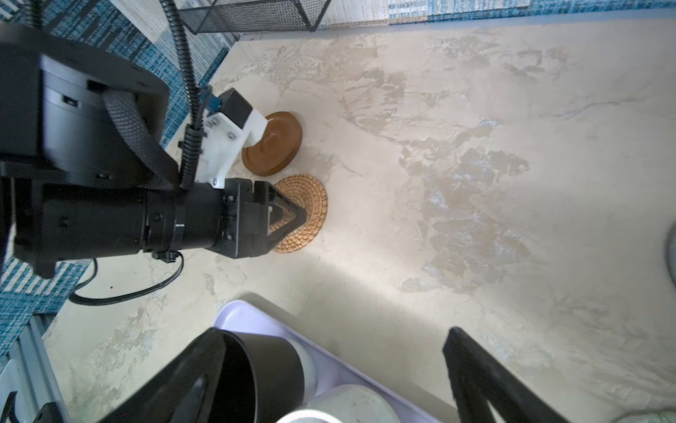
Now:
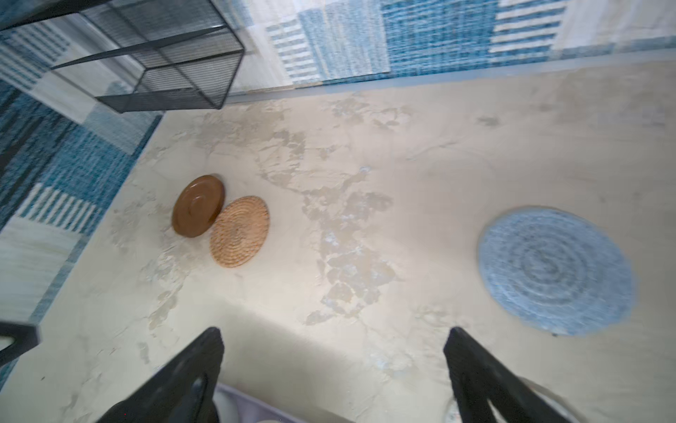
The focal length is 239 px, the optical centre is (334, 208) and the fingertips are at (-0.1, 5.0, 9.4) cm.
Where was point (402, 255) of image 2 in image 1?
[542, 232]
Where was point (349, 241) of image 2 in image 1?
[464, 206]
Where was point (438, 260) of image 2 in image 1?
[600, 247]
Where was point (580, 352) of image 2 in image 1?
out of view
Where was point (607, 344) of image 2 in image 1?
out of view
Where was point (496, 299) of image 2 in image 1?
out of view
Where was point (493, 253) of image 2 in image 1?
out of view
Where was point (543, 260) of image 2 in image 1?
out of view
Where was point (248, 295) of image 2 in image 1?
[327, 246]
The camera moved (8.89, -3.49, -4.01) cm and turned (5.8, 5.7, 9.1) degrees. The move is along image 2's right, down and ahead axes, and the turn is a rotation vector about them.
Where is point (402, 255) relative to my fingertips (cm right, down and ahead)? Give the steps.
Same point in image 1: (542, 232)
Lens distortion: small
Corrected for the turn = (542, 232) rotated by (-5.8, -5.7, -9.1) degrees = (508, 225)
Parallax in x = 508 - 402 = 106 px
Pixels from centre = 508 - 334 = 174 px
Depth = (focal length * move right - pixels from centre * move ahead) / parallax = (239 * 8.89 - 174 * (-4.01)) / 106 = (2124.71 - (-697.74)) / 106 = 2822.45 / 106 = 26.6 cm
Right of the camera ~ 7.6 cm
Down from the camera ~ 4.9 cm
Offset = (right, down, depth) - fingertips = (7.6, 4.9, 26.6) - (-0.1, 5.0, 9.4) = (7.7, -0.1, 17.2) cm
Would the fingertips close on that exact spot? no
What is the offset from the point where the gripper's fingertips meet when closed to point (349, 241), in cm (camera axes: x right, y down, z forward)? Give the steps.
Same point in image 1: (464, 206)
Lens distortion: small
Corrected for the turn = (464, 206) rotated by (-5.8, -5.7, -9.1) degrees = (435, 212)
Parallax in x = 435 - 349 = 86 px
Pixels from centre = 435 - 334 = 101 px
Depth = (focal length * move right - pixels from centre * move ahead) / parallax = (239 * 8.89 - 101 * (-4.01)) / 86 = (2124.71 - (-405.01)) / 86 = 2529.72 / 86 = 29.4 cm
Right of the camera ~ 1.9 cm
Down from the camera ~ 3.9 cm
Offset = (right, down, depth) - fingertips = (1.9, 3.9, 29.4) - (-0.1, 5.0, 9.4) = (2.0, -1.1, 20.0) cm
Would the fingertips close on that exact spot? no
